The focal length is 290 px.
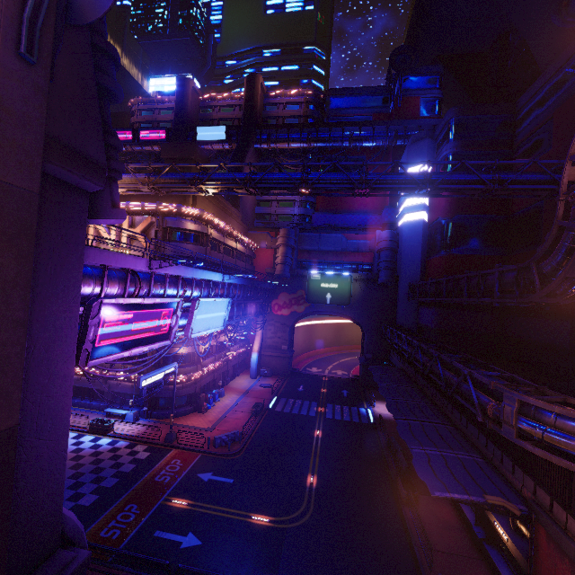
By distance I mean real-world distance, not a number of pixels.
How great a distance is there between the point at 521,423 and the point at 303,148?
5683 centimetres

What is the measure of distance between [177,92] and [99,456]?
6547 centimetres

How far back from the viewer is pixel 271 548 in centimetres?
1639

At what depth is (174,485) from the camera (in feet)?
68.9

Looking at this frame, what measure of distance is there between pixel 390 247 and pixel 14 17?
44274 millimetres

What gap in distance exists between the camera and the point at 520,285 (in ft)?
58.2

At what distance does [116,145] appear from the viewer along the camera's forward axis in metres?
12.5

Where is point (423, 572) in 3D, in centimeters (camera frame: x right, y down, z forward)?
(726, 1522, 1534)

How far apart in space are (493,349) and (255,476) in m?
33.4

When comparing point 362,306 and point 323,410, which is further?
point 362,306

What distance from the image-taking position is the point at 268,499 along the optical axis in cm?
2030

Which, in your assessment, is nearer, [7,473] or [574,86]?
[7,473]

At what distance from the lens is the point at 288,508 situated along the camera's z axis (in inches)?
771

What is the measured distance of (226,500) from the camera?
19844 mm

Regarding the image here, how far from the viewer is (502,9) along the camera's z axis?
4800 cm

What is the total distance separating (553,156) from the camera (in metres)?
29.6

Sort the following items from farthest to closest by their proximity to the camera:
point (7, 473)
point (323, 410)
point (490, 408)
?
point (323, 410) → point (490, 408) → point (7, 473)

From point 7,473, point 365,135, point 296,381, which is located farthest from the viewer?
point 365,135

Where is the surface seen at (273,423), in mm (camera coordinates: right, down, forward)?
(-1555, 15194, 32094)

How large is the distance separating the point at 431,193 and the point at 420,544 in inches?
980

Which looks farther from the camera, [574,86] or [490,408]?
[574,86]

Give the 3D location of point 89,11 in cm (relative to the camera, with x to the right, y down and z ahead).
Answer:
(-604, -842, 877)

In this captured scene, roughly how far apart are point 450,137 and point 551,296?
31616 millimetres
